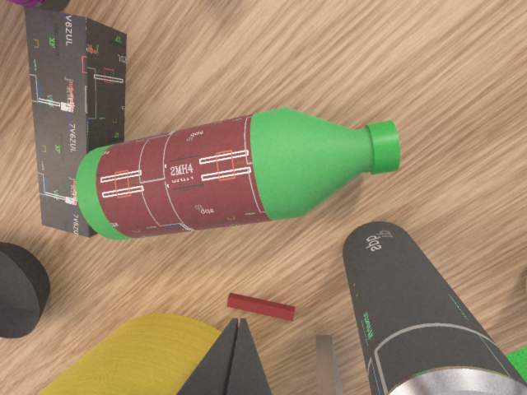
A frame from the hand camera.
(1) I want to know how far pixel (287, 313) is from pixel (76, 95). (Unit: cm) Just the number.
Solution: 23.0
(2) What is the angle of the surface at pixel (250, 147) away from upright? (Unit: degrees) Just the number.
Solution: 62
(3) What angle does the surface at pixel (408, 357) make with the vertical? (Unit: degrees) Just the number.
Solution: 0
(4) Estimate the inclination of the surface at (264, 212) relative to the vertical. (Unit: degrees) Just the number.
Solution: 51
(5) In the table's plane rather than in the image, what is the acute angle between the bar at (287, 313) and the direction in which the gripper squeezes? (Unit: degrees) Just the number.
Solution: 7
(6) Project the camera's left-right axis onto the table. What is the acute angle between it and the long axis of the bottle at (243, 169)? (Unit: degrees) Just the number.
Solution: 12
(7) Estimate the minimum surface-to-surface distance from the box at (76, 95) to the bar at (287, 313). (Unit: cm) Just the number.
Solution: 11.8
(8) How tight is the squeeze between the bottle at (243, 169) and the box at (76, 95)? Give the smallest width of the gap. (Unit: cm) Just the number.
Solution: 0.6
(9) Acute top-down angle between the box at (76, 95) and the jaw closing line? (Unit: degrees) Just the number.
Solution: 79
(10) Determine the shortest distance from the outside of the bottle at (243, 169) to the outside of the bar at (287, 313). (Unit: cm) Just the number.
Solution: 8.3
